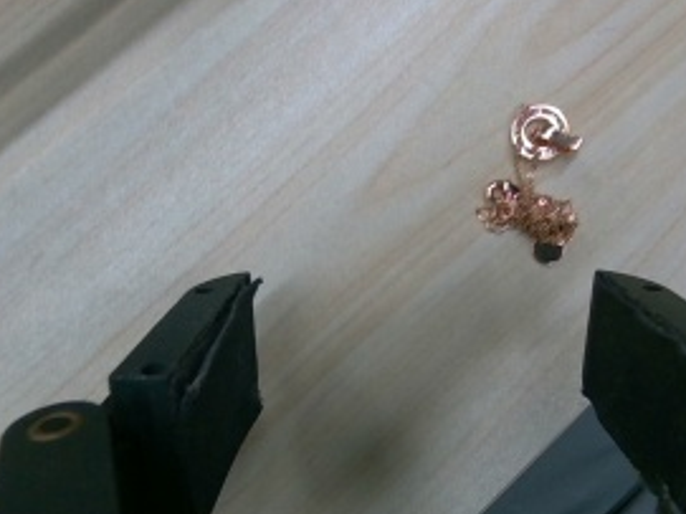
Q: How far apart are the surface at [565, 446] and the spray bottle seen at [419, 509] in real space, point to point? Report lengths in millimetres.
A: I don't see a spray bottle.
